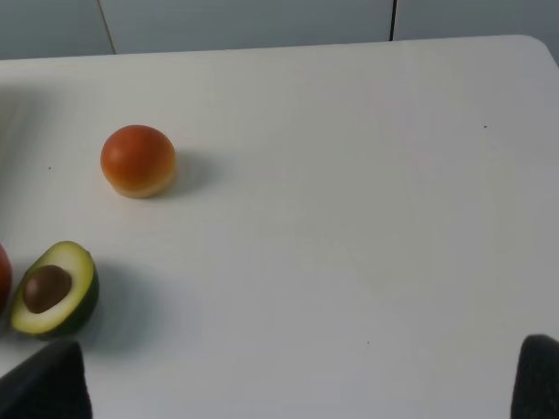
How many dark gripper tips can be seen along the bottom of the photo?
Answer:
There are two dark gripper tips.
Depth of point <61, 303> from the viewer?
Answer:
387 mm
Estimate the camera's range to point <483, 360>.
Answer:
388 mm
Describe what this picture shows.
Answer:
A mostly bare white tabletop holds a round orange-red item and a halved avocado on the left, with part of a red object at the left edge and two dark gripper tips at the bottom corners.
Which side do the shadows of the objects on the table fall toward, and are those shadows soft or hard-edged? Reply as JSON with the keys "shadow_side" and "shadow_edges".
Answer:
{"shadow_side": "right", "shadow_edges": "soft"}
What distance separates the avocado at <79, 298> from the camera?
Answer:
386 mm
